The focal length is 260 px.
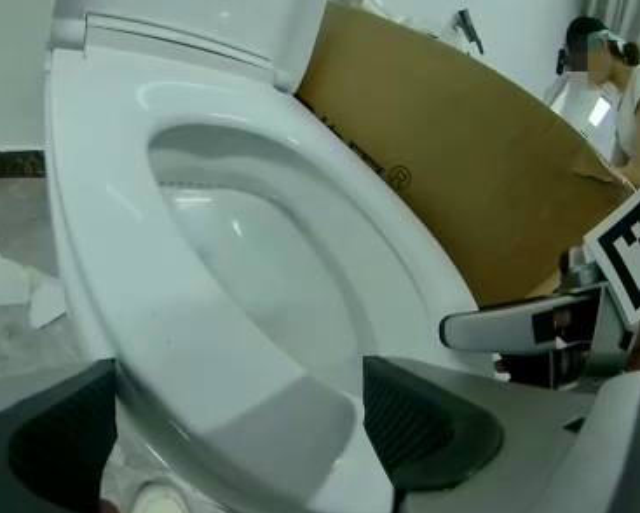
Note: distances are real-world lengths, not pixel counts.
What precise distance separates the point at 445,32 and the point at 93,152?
1.417 meters

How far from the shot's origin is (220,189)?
394 mm

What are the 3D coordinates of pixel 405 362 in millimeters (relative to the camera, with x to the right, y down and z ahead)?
(30, 36, 91)

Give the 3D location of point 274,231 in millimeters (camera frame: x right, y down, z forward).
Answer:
(-73, -41, 427)

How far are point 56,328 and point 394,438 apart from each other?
0.582 m

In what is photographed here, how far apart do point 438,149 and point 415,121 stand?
5.1cm

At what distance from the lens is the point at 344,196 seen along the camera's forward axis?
0.322 metres

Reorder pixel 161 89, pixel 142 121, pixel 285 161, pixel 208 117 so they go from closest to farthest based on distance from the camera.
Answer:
pixel 142 121
pixel 161 89
pixel 208 117
pixel 285 161

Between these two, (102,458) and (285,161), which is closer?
(102,458)

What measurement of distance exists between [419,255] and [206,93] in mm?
303

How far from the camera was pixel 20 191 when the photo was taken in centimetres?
39.7

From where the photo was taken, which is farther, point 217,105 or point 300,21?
point 300,21

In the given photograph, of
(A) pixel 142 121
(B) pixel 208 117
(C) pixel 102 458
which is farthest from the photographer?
(B) pixel 208 117

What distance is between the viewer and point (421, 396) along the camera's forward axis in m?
0.067

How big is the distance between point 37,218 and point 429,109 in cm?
84.9

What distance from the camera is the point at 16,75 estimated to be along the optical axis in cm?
25.0

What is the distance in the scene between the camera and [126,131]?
0.141 metres

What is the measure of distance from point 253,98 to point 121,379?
367 mm

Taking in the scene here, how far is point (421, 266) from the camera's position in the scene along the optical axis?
27.1 centimetres

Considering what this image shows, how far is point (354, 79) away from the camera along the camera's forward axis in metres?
0.385

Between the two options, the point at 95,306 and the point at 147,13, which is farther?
the point at 147,13

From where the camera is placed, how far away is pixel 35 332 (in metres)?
0.307

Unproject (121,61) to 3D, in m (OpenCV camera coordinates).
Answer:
(-0.205, -0.217, 0.189)
